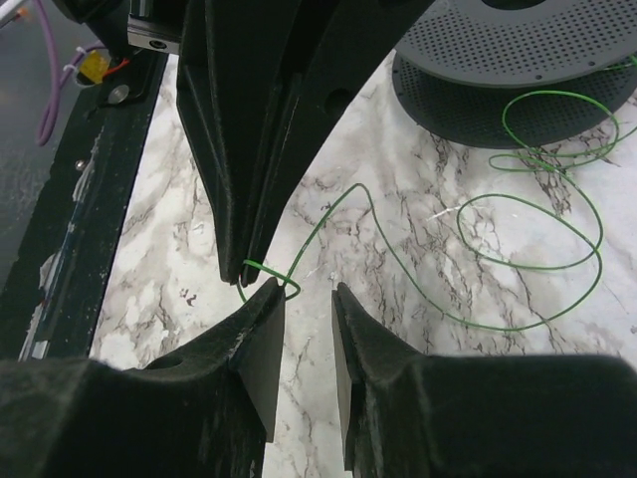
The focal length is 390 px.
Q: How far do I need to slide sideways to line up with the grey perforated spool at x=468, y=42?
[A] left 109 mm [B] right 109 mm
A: B
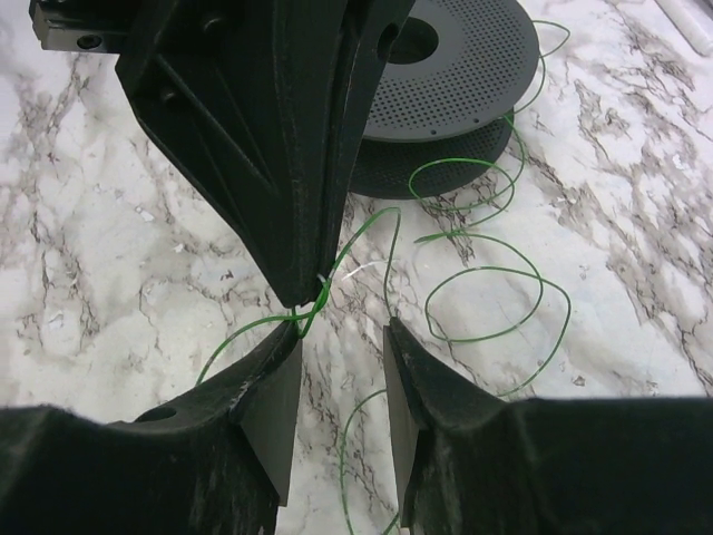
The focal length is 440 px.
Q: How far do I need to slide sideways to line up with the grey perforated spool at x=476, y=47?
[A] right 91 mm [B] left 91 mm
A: A
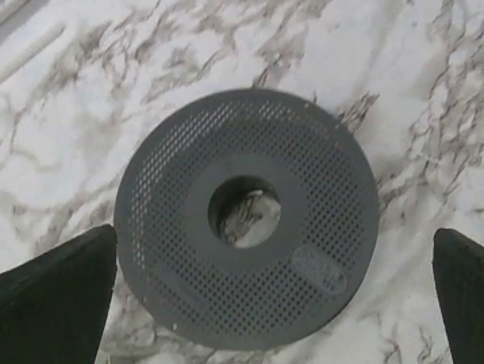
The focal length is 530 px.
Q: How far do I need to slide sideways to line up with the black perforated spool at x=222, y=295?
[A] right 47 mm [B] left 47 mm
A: B
